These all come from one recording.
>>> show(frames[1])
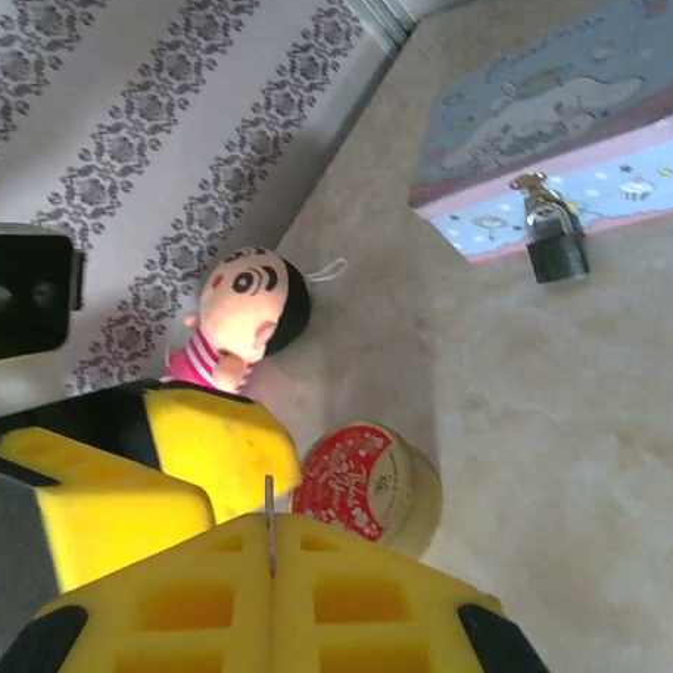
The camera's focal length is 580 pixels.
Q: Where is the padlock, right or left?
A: Right.
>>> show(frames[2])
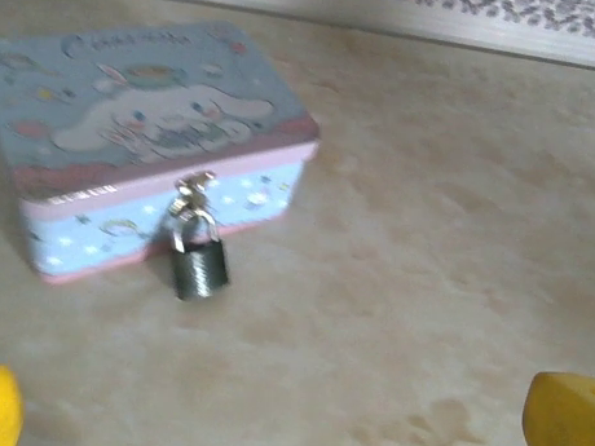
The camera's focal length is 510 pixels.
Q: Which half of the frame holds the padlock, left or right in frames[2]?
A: Left.
